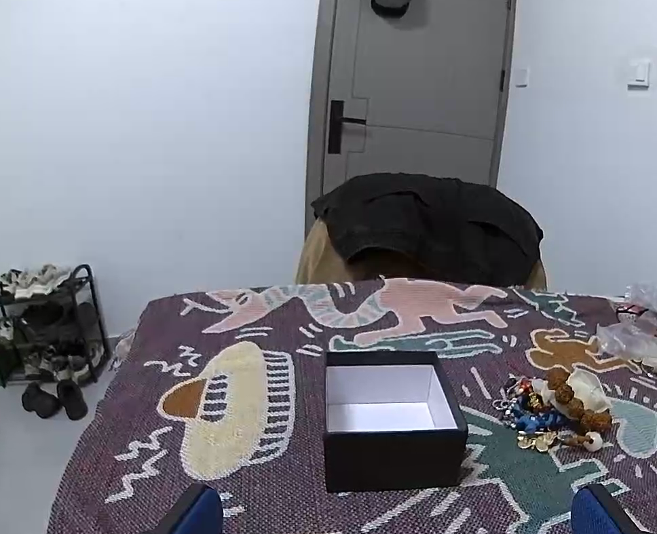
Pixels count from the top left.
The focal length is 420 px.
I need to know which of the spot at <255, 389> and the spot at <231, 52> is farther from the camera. the spot at <231, 52>
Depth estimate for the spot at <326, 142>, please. approximately 173.0 centimetres
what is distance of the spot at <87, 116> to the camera approximately 153.7 centimetres
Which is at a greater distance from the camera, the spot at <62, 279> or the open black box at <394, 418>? the spot at <62, 279>
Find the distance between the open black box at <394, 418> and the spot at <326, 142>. approximately 152.8 centimetres
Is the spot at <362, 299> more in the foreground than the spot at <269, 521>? nope
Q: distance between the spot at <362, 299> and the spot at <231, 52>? approximately 144.1 centimetres
